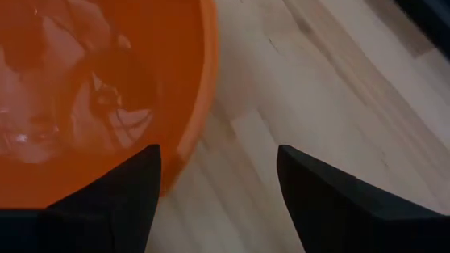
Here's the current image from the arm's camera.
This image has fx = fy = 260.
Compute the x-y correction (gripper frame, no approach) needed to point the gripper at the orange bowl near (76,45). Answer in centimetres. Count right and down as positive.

(-9.9, -3.3)

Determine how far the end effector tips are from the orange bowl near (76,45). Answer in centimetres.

14.9

